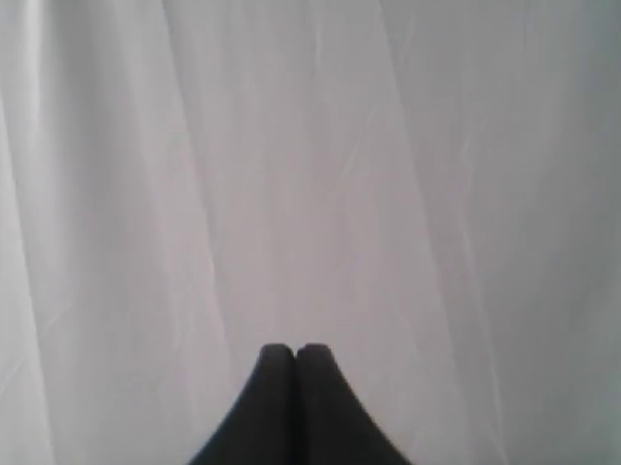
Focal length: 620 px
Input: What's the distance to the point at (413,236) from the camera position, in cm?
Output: I'd estimate 69.5 centimetres.
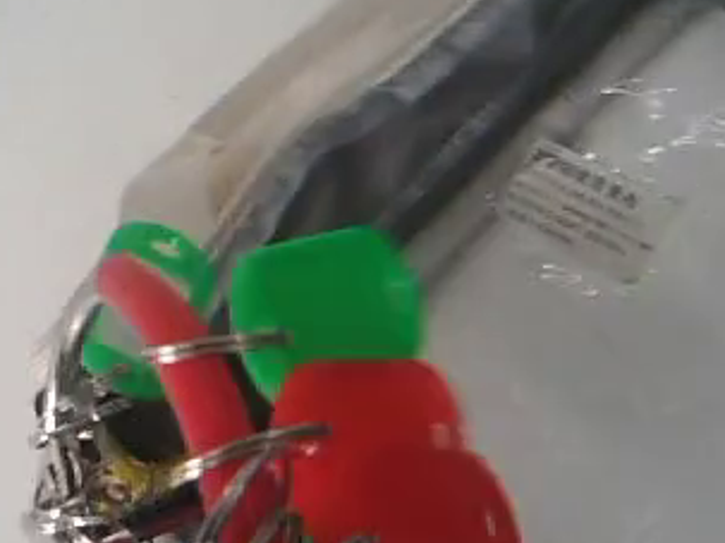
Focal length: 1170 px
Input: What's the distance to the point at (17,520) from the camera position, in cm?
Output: I'd estimate 51.8 centimetres.
